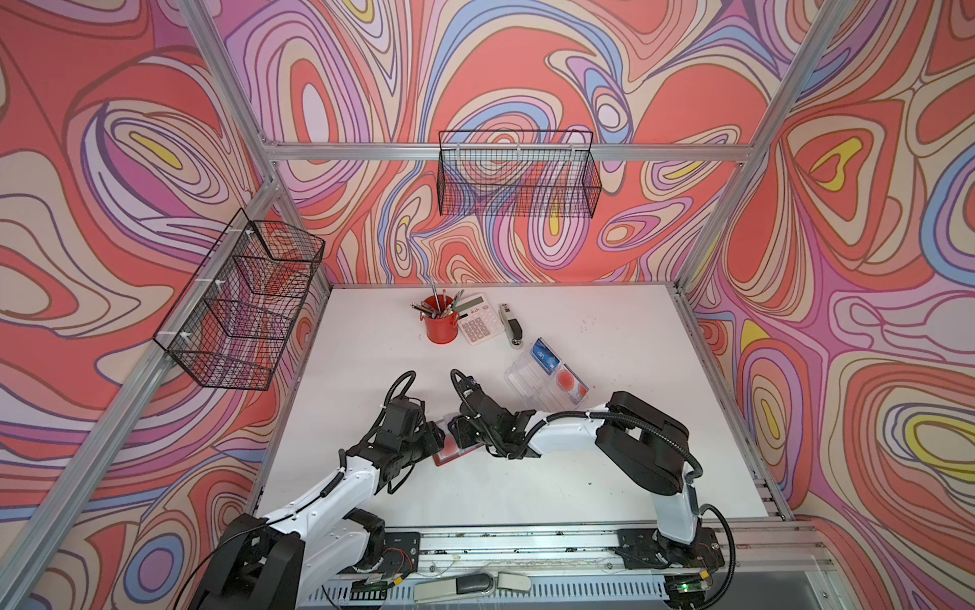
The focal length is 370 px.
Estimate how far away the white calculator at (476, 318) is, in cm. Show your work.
Edge pixels: (458, 327), (494, 308)
Real size ≈ 12.8 cm
Size in pixels = sqrt((494 - 458)^2 + (327 - 308)^2) = 41 px
Distance from the camera = focal length * real size / size in pixels = 370 * 12.8 / 41 = 115.5 cm
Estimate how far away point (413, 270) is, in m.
1.241
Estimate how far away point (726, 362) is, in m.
1.058
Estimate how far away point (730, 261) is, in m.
1.062
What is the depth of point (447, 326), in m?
1.075
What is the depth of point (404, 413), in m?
0.680
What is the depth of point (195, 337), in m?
0.672
